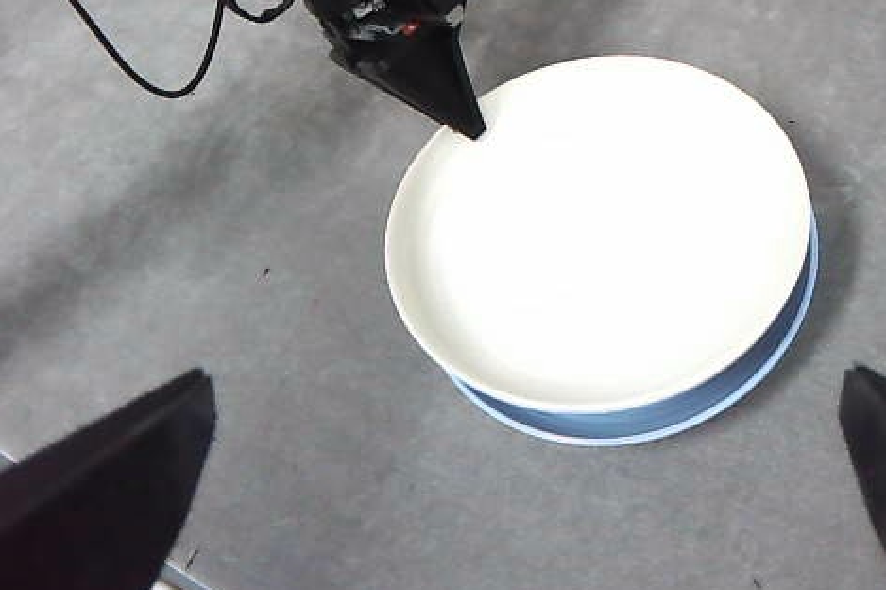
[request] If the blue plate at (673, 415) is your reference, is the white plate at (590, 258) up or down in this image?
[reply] up
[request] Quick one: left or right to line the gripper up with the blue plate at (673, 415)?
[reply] right
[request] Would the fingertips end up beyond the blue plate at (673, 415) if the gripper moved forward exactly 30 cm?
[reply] yes
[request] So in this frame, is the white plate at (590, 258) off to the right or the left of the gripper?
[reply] right
